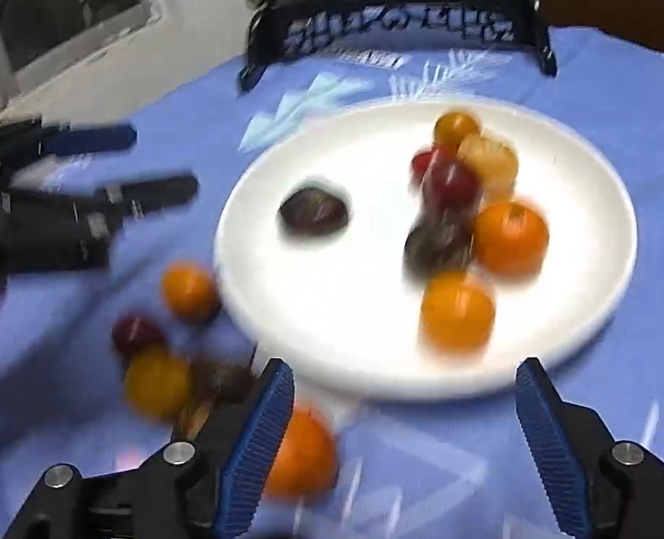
1. Which is farther out, the spot at [454, 303] or the orange @ [300, 455]? Answer in a sentence.
The spot at [454, 303] sits farther back.
2. Give the depth of the spot at [335, 419] relative to the camera. [cm] Tell me briefly.
Roughly 20.6 centimeters.
3. depth check: the spot at [568, 461] beyond the spot at [319, 86]?
no
4. Please compare the spot at [67, 375] and the spot at [522, 484] and say which is nearer to the camera. Tell me briefly.
The spot at [522, 484], it seems.
5. Say the depth of the spot at [650, 189]. [cm] Tell me briefly.
26.4 centimeters from the camera.
6. Taking depth into account, what's the distance between the orange @ [300, 455] and the spot at [568, 461] in cm? Tell me briefly.
About 11.4 centimeters apart.
